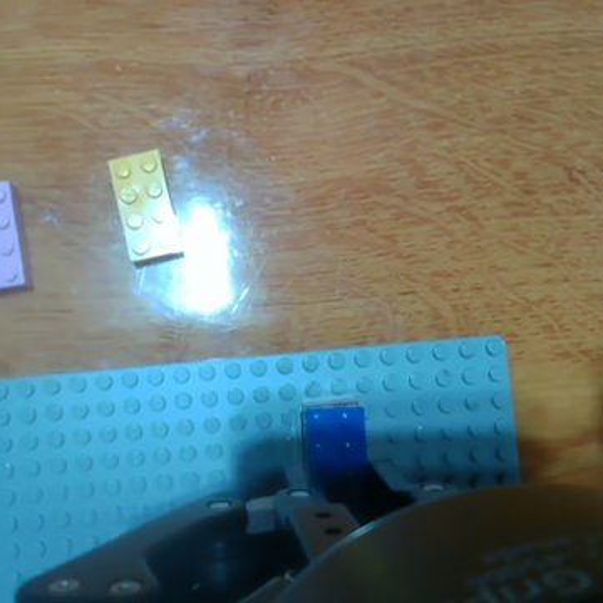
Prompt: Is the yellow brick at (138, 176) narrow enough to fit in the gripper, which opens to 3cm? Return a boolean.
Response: True

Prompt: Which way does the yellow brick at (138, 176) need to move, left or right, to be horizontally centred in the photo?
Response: Right

